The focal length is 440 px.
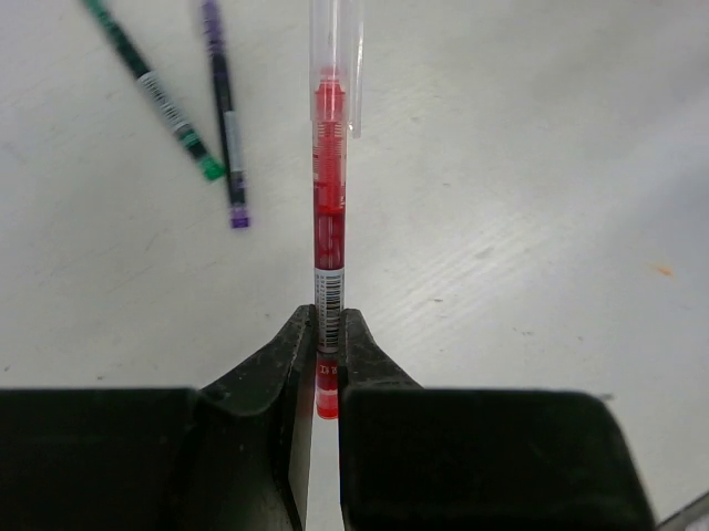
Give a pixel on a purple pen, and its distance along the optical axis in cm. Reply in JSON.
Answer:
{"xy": [224, 116], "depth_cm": 21.7}

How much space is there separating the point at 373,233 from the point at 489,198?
0.068 meters

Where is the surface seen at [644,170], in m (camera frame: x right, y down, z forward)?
(0.172, -0.057, 0.248)

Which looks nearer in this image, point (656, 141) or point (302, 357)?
point (302, 357)

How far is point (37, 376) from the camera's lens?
227 millimetres

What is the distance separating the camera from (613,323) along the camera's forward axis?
25.5cm

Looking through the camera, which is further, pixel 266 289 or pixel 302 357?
pixel 266 289

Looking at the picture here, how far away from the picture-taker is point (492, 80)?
9.25 inches

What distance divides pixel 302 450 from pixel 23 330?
0.195 metres

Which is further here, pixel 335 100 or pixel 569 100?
pixel 569 100

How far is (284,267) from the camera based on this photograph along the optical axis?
0.234m

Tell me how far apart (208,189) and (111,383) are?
0.116m

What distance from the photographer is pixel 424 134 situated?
0.234m

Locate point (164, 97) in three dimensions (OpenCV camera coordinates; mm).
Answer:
(-89, -85, 212)

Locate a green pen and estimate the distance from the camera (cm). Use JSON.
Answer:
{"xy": [155, 94], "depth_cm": 21.2}

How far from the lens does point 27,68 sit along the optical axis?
0.697 ft

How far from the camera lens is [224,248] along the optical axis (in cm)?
23.0

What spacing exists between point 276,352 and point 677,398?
0.280 m

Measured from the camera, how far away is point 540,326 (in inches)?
9.89
